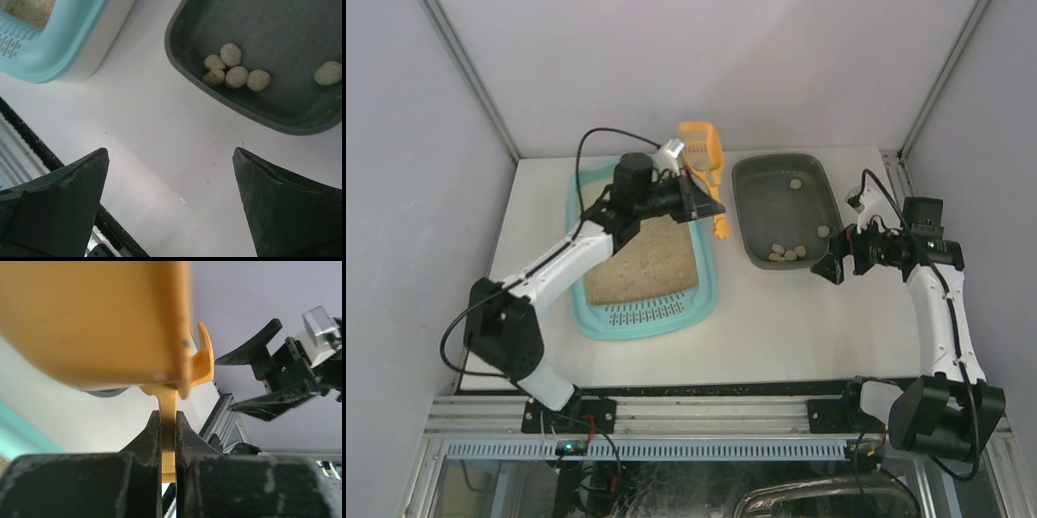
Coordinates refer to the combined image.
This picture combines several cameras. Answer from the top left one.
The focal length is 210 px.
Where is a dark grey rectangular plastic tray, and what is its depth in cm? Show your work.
Location: (277, 27)
Endpoints: (175, 67), (318, 67)
Apparent size = 318 − 175 = 143 px
Physical size ≈ 20.6 cm
Distance = focal length × physical size ÷ apparent size = 210 × 20.6 ÷ 143 = 30.3 cm
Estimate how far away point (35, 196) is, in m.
0.071
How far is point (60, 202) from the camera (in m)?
0.085
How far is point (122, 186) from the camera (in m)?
0.361
